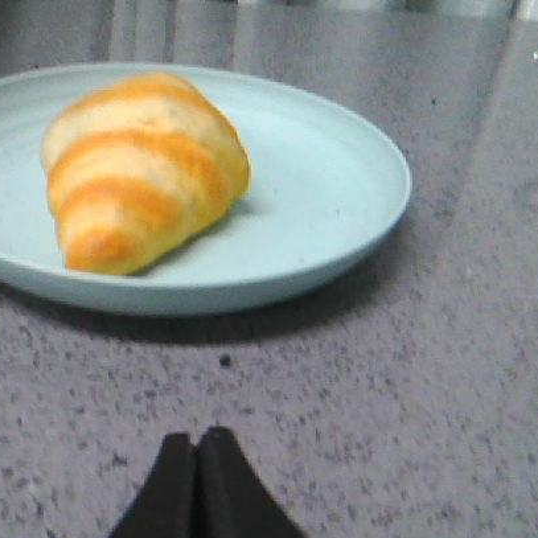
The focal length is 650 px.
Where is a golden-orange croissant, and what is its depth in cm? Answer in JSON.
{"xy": [147, 165], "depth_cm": 23.3}
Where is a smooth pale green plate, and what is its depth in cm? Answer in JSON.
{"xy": [325, 197], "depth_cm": 29.2}
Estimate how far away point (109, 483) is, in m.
0.166
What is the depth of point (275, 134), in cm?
33.5
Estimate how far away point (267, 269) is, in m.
0.245
